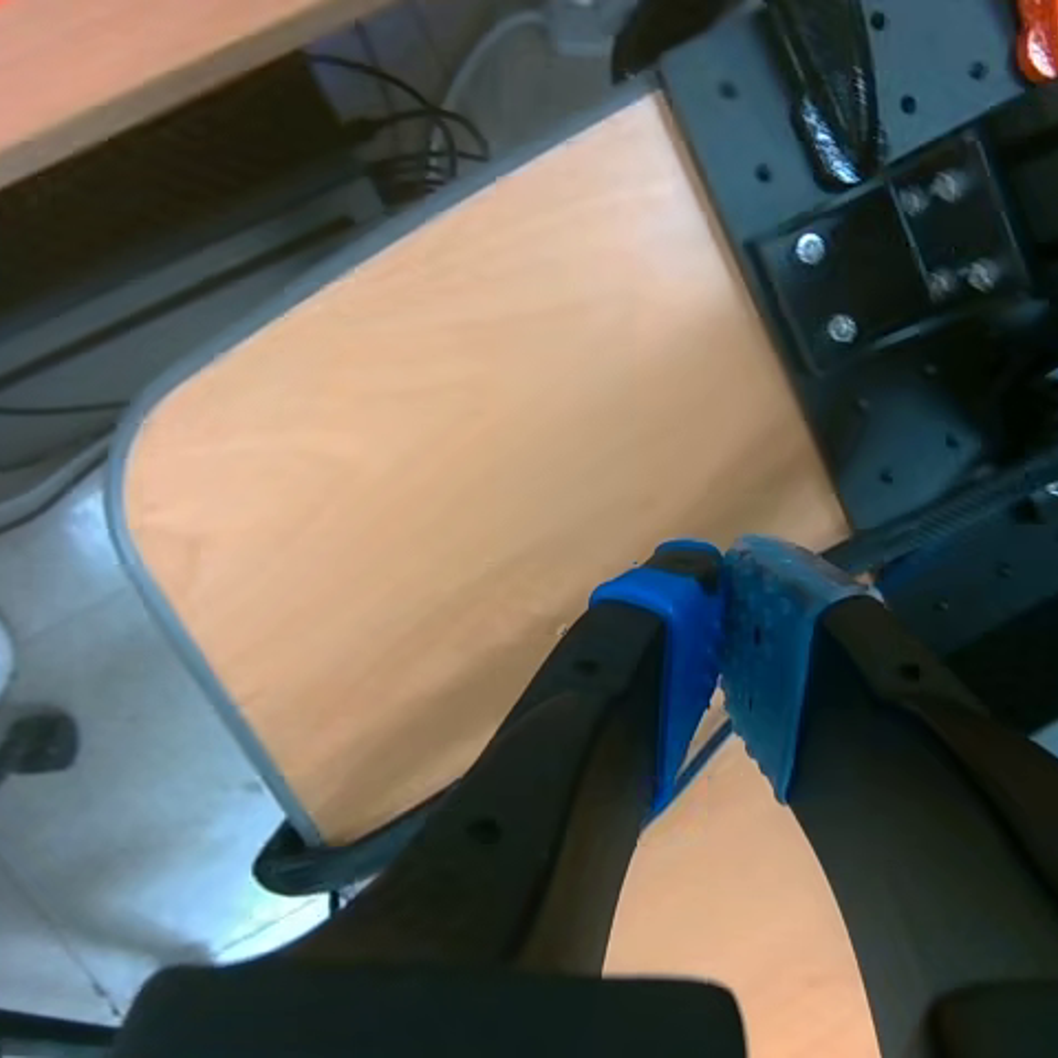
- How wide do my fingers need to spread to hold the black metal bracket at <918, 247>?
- 55 mm.
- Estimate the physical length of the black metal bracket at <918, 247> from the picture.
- 80 mm.
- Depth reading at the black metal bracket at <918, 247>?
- 306 mm.
